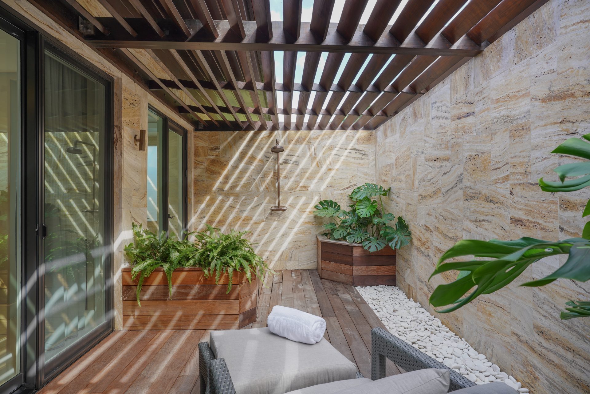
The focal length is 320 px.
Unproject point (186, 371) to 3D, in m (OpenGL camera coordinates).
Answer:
(-0.73, -1.17, -2.16)

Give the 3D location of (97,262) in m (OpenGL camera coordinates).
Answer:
(-1.57, -0.52, -2.56)

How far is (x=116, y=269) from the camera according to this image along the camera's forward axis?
9.02ft

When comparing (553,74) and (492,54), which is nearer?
(553,74)

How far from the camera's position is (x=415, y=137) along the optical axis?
11.6 ft

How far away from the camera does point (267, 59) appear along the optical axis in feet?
8.86

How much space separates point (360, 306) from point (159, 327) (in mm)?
1979

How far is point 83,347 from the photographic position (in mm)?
2361

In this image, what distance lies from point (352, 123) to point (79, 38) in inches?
133

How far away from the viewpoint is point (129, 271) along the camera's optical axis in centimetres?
279

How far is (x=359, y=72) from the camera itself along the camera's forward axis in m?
3.11

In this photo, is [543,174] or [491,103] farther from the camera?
[491,103]

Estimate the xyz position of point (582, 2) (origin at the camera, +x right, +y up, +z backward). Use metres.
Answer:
(1.40, 0.95, -1.57)

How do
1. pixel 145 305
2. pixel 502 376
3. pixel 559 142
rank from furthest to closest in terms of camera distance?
1. pixel 145 305
2. pixel 502 376
3. pixel 559 142

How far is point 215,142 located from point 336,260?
2.63 meters

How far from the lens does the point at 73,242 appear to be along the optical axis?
7.47 ft

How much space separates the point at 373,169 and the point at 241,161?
2.11 metres

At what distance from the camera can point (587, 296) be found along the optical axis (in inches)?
60.8

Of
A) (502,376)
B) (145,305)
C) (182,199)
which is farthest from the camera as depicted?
(182,199)

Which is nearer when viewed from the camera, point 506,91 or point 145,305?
point 506,91

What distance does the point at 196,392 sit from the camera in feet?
6.33

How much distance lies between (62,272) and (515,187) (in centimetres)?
301

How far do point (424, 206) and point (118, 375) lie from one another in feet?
9.79
